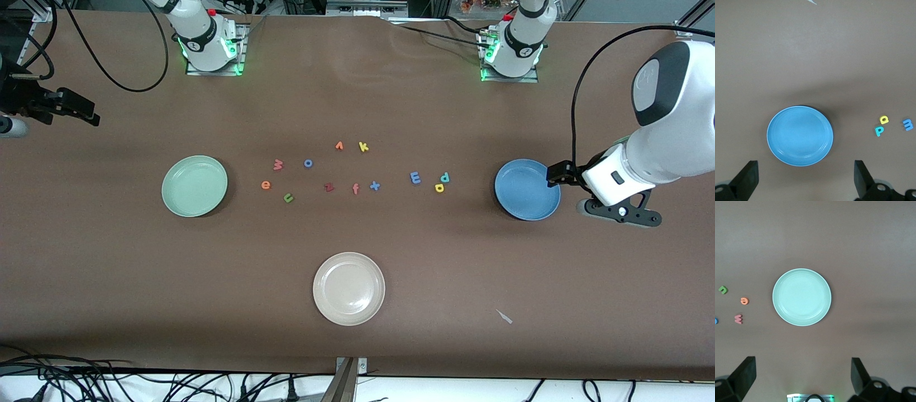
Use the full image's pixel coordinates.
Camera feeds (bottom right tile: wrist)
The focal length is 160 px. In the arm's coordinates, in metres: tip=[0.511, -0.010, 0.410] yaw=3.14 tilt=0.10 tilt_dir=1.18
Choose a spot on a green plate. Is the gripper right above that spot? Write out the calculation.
Green plate: pixel (801, 297)
Where the gripper would land: (815, 295)
Offset right in the picture ~ -0.048 m
Offset up in the picture ~ -0.008 m
Picture right, in the arm's axes = (cos(yaw), sin(yaw)) = (cos(3.14), sin(3.14)) = (-1.000, 0.002)
Picture up, in the arm's axes = (-sin(yaw), cos(yaw)) = (-0.002, -1.000)
Move = offset right * picture right + offset up * picture up = -0.048 * (-1.000, 0.002) + (-0.008) * (-0.002, -1.000) = (0.048, 0.008) m
New position = tip + move = (0.511, -0.010) + (0.048, 0.008) = (0.559, -0.002) m
Length of the move = sqrt(0.048**2 + 0.008**2) = 0.049 m
Lined up (within 0.02 m)? 0.049 >= 0.02, so no
